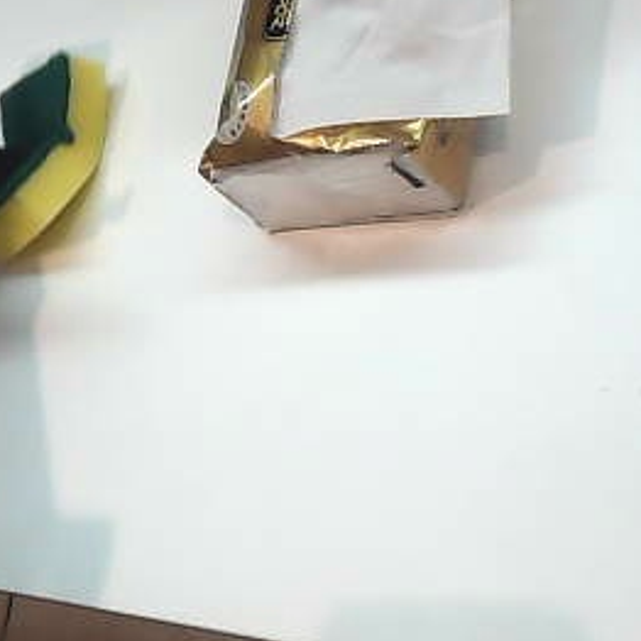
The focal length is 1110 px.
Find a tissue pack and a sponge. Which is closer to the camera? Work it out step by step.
Tissue pack: pixel (355, 170), depth ≈ 41.7 cm
Sponge: pixel (57, 108), depth ≈ 59.1 cm
Depths: 41.7 < 59.1
Answer: tissue pack
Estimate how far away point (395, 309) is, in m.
0.441
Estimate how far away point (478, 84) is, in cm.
39.1
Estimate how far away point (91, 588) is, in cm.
51.6
